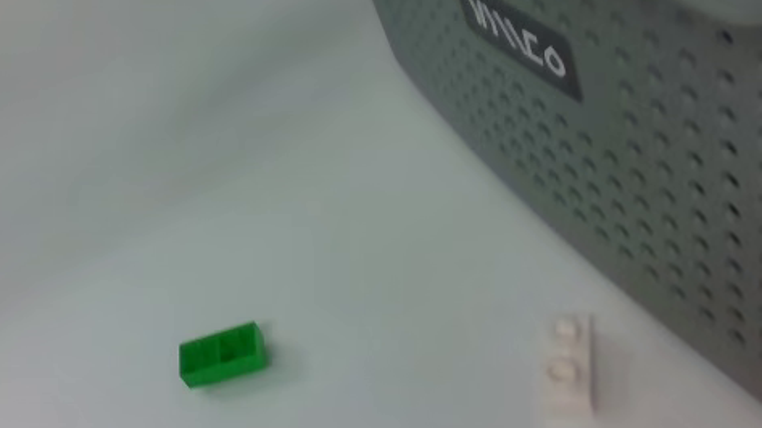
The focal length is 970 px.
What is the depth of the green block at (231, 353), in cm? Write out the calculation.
True size ≈ 3.5 cm
Opposite edges: (179, 370), (265, 343)
Size in the image = √((265 - 179)² + (370 - 343)²) = 90 px
Distance from the camera = focal length · true size / size in the image = 970 · 3.5 / 90 = 37.7 cm
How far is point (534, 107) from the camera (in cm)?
29.1
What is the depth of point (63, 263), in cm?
45.7
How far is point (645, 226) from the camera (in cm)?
27.1
